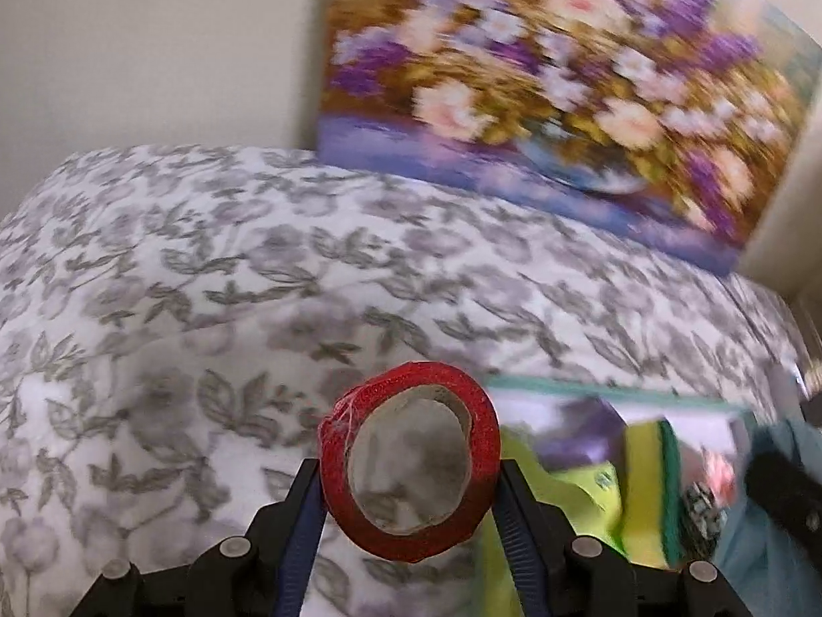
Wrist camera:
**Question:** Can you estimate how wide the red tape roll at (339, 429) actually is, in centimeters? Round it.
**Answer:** Approximately 5 centimeters.

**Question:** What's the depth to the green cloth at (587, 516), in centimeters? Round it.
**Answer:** It's about 19 centimeters away.

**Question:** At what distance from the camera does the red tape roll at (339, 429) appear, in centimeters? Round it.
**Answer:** Somewhere near 11 centimeters.

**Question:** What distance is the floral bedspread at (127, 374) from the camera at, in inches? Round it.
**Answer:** That's 11 inches.

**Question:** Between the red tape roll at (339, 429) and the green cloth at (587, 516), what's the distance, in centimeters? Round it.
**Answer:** About 15 centimeters apart.

